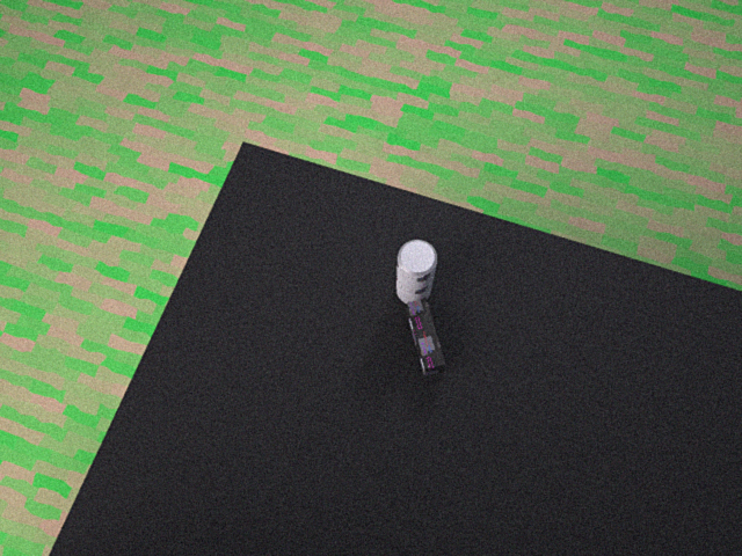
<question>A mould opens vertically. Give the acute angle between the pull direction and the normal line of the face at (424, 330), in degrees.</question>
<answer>roughly 0°</answer>
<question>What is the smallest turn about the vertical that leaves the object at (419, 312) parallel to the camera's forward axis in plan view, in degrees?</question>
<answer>roughly 12°</answer>
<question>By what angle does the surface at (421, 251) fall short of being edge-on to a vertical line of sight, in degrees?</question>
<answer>roughly 90°</answer>
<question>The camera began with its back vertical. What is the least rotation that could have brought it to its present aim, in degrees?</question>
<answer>roughly 70°</answer>
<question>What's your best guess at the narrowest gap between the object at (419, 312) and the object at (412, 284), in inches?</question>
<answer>roughly 0.3 in</answer>
